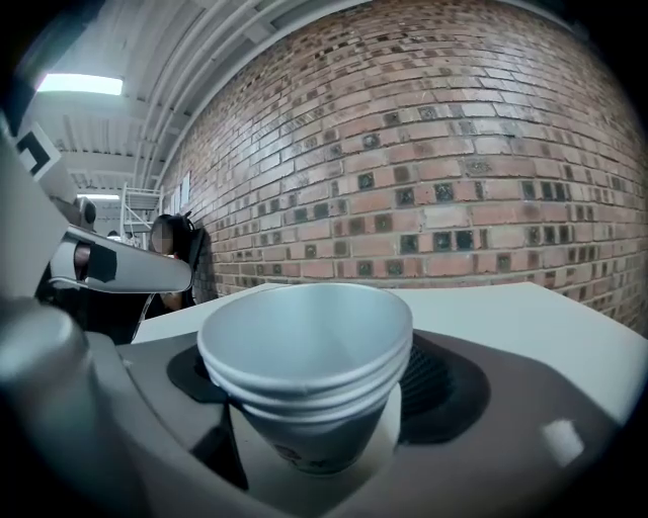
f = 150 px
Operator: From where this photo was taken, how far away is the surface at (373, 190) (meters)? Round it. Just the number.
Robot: 0.36
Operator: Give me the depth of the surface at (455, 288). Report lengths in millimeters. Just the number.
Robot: 272
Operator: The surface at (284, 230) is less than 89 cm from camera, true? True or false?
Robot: True
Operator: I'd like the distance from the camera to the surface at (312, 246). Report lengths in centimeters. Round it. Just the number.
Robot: 46
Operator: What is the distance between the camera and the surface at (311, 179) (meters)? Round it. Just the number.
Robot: 0.44
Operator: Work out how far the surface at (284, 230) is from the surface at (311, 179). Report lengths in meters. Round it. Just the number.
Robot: 0.19
